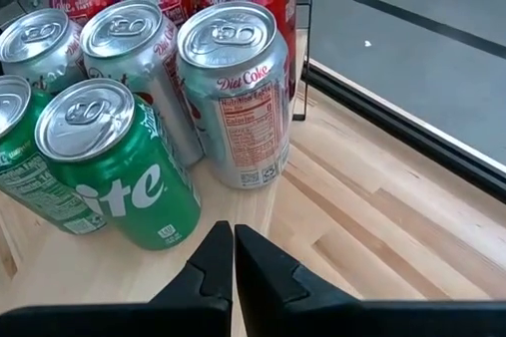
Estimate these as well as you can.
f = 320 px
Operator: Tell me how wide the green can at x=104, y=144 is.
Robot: About 59 millimetres
